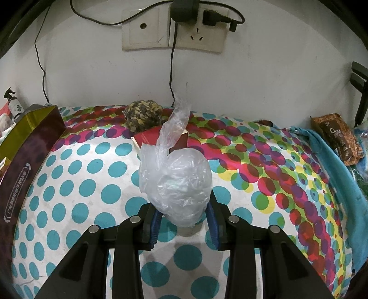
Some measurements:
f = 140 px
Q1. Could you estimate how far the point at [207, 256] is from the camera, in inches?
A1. Looks like 4.0 in.

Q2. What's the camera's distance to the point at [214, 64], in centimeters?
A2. Looks like 19.6 cm.

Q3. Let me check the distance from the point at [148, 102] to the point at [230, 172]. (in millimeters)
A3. I'd say 142 mm.

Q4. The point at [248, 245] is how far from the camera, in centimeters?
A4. Close to 5.3 cm.

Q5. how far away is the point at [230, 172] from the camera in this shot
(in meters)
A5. 0.170 m, roughly.

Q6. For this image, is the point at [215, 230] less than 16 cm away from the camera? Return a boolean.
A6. true

